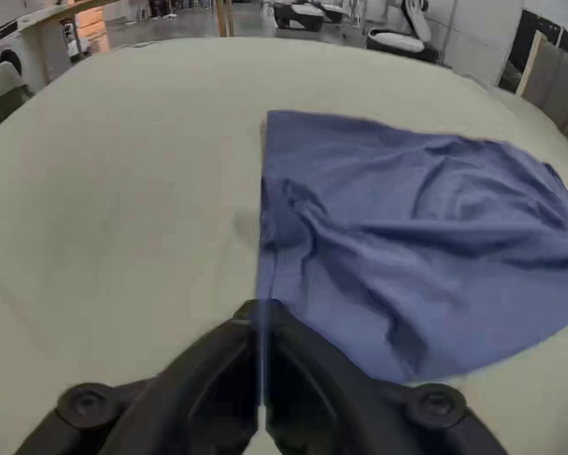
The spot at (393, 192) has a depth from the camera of 23.4 centimetres.
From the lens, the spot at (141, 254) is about 19.5 centimetres away.
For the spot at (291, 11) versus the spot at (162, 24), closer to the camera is the spot at (291, 11).
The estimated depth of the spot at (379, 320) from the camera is 16.8 centimetres.
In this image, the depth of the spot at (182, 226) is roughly 21.6 centimetres.
